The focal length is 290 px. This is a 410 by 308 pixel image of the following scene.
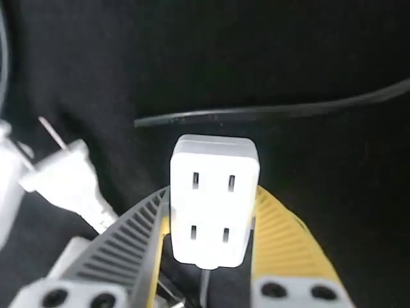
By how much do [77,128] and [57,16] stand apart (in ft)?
0.118

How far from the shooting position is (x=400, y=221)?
0.414ft

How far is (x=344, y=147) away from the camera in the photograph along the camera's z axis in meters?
0.108

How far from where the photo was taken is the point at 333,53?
92 millimetres

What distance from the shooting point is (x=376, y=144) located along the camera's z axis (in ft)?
0.353

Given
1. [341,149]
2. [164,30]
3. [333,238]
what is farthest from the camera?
[333,238]

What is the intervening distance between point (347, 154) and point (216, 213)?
5.6cm

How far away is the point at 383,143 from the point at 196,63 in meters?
0.075

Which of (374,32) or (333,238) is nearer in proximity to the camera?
(374,32)

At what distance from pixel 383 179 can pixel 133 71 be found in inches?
4.06

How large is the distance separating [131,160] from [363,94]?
84mm

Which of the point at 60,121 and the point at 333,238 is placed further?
the point at 333,238

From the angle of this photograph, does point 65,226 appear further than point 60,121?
Yes

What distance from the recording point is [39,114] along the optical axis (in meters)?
0.100

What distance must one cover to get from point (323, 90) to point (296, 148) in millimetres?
23

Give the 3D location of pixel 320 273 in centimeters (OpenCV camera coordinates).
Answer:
(3.2, 3.2, 7.7)

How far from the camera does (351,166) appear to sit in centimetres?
11.2

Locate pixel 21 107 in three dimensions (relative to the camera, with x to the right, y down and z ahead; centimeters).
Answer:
(-6.0, -1.5, 9.8)

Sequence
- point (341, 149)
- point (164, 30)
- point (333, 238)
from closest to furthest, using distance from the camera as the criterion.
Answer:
1. point (164, 30)
2. point (341, 149)
3. point (333, 238)

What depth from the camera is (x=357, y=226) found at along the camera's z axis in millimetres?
127

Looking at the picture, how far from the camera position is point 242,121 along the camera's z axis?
102 millimetres

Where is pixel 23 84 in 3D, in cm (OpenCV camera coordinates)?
(-5.7, -2.1, 9.5)

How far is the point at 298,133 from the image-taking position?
0.105 meters
